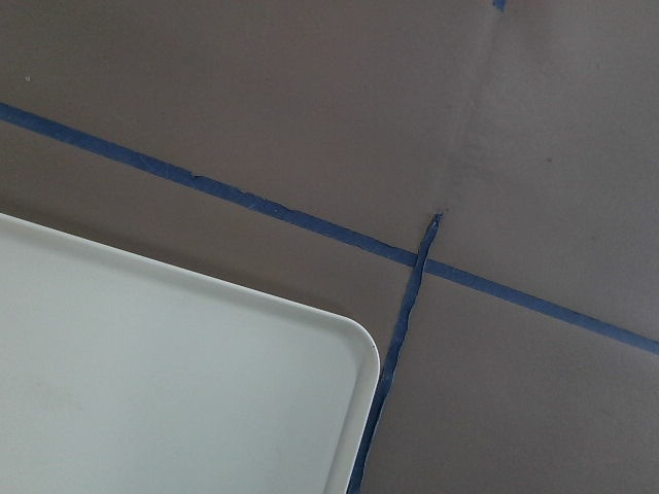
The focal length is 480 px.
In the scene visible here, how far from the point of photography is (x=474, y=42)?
14.20 inches

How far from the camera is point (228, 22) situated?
1.039 feet

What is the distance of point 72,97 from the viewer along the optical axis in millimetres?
292

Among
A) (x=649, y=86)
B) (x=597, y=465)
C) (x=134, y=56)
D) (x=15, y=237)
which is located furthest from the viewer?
(x=649, y=86)

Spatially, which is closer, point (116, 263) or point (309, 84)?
point (116, 263)

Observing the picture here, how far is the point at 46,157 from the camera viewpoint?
0.287 m

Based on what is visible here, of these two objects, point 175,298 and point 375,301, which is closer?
point 175,298

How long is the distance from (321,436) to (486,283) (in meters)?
0.161

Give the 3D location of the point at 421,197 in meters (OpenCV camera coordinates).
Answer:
(0.066, -0.038, 0.345)

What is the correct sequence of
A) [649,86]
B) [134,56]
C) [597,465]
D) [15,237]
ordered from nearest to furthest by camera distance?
[15,237], [134,56], [597,465], [649,86]

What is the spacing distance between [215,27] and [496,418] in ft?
1.110

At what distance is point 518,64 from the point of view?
369mm

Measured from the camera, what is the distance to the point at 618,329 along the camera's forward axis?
0.383 meters

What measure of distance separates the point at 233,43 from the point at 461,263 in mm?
220

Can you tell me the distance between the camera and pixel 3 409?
274 millimetres

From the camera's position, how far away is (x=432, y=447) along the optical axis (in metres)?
0.341

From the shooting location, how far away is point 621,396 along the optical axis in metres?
0.381

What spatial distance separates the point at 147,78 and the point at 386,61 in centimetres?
16.3

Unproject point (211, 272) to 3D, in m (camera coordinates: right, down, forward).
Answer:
(-0.076, 0.015, 0.307)

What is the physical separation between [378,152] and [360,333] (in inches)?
5.00

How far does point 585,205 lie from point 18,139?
0.401m

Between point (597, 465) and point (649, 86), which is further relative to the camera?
point (649, 86)

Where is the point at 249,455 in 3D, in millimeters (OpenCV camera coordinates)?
(-52, 132, 307)
